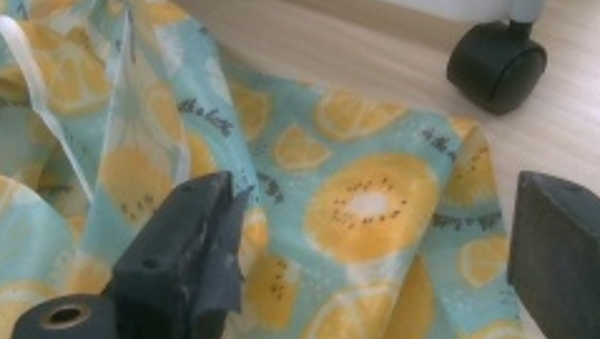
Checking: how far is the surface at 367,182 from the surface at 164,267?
Approximately 4.9 inches.
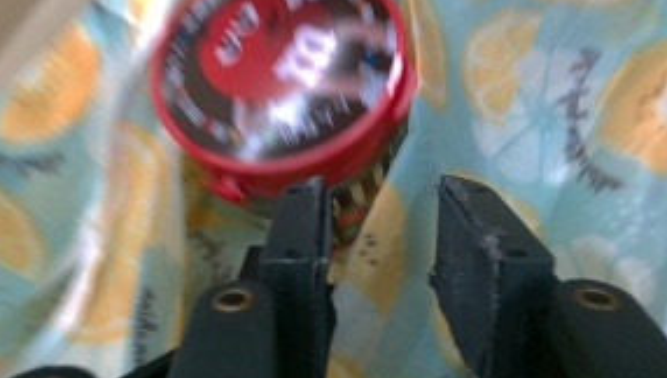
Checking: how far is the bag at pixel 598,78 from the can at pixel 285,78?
Approximately 3.7 inches.
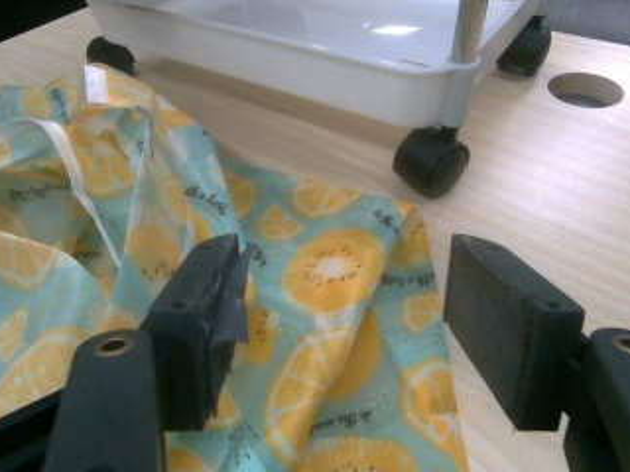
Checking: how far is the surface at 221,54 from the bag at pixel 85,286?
Approximately 7.3 inches.
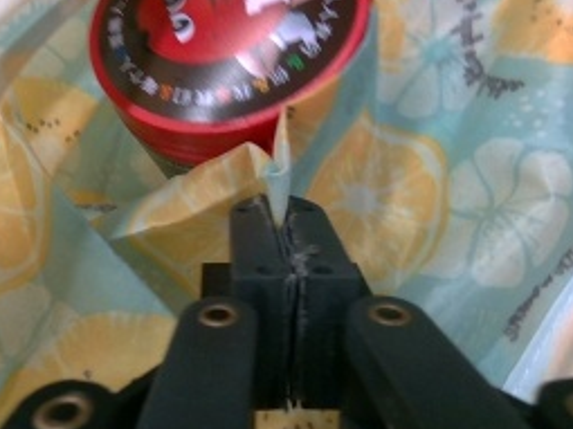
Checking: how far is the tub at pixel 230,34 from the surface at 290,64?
Approximately 0.6 inches.
